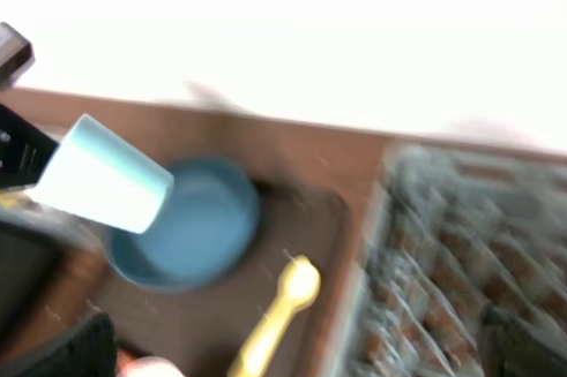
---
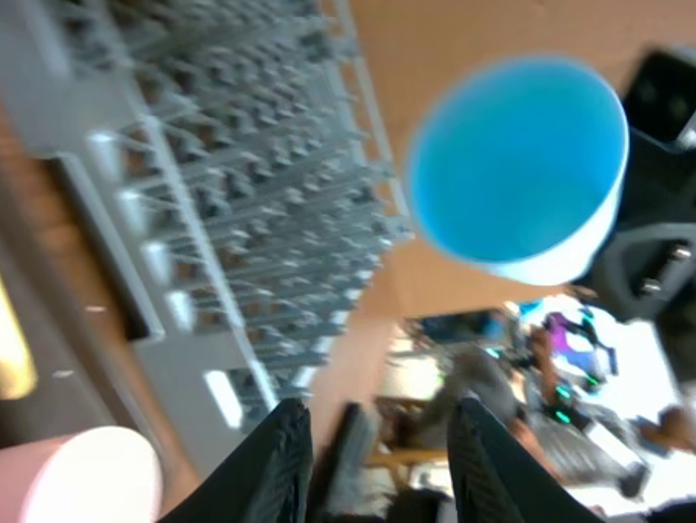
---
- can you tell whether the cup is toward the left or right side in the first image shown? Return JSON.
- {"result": "left"}
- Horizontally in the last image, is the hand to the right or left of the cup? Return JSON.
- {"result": "left"}
